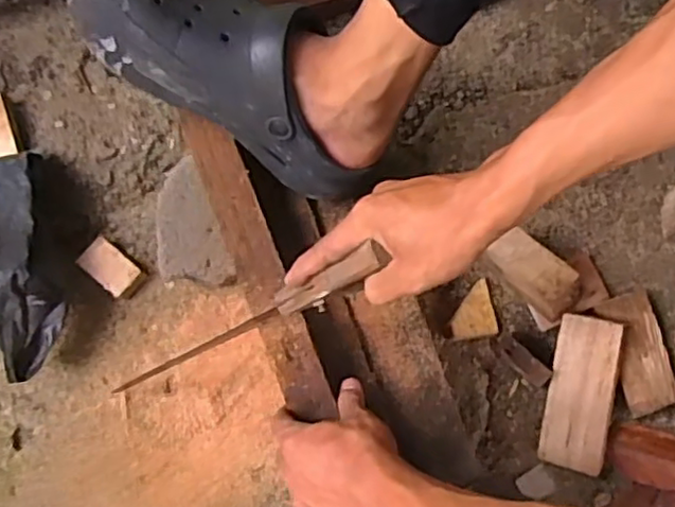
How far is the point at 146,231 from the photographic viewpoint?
2.545 feet

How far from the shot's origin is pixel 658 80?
0.326 metres

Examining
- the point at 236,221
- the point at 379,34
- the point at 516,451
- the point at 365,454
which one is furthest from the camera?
the point at 516,451

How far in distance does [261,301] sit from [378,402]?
143 millimetres

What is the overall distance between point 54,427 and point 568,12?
72.3 cm

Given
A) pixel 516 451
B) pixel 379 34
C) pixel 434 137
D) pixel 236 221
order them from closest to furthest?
pixel 379 34 → pixel 236 221 → pixel 516 451 → pixel 434 137

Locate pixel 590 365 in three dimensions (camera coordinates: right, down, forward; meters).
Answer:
(0.245, 0.109, 0.649)

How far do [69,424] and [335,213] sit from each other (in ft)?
1.153

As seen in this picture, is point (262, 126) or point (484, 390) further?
point (484, 390)

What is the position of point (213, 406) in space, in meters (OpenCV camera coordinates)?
(-0.123, 0.154, 0.715)

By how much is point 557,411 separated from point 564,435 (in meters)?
0.024

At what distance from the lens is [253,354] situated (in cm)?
72.3

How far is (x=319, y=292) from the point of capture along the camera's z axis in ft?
1.570

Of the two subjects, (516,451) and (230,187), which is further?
(516,451)

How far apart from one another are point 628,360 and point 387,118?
0.353m

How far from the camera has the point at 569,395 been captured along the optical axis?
0.656 m

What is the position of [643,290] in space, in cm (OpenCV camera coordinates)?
(32.6, 3.9, 70.6)

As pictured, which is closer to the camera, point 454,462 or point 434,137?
point 454,462

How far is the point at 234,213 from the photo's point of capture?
577mm

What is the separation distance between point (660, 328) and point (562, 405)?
0.478 ft

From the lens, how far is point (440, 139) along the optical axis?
2.503ft

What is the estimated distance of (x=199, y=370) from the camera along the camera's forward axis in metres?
0.727

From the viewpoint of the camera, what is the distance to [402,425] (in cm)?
61.2
